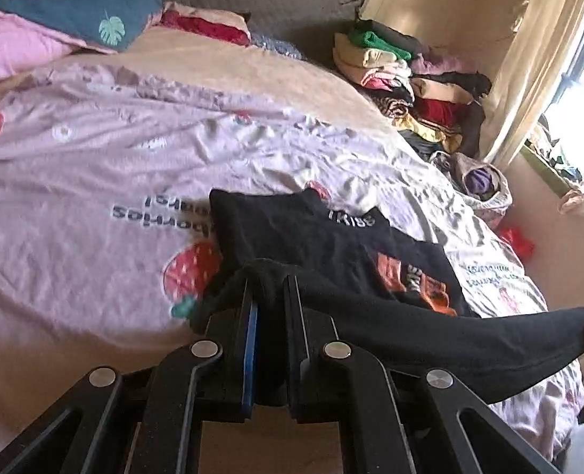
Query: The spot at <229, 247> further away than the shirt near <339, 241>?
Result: No
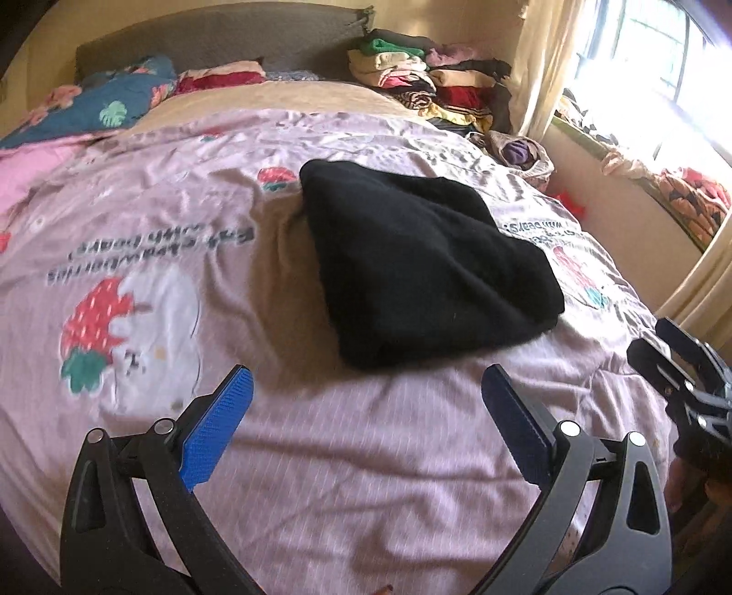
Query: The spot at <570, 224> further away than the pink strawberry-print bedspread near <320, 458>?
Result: Yes
